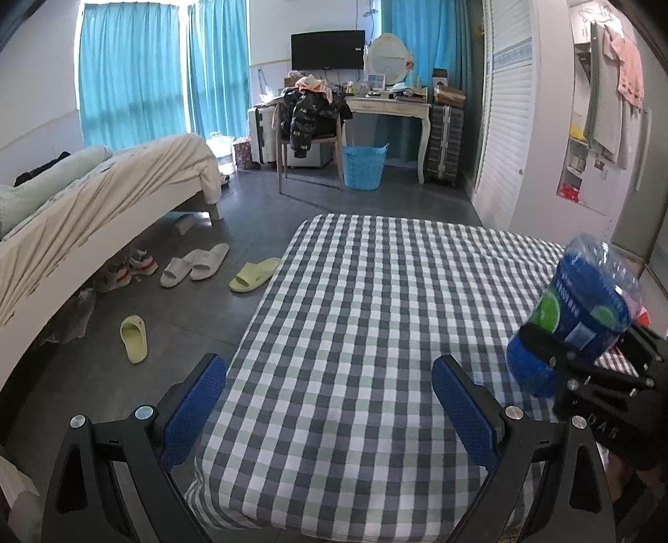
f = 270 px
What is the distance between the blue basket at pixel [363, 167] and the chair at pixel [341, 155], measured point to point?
19 cm
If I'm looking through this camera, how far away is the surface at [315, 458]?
14 cm
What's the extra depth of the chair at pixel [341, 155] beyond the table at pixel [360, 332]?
163 cm
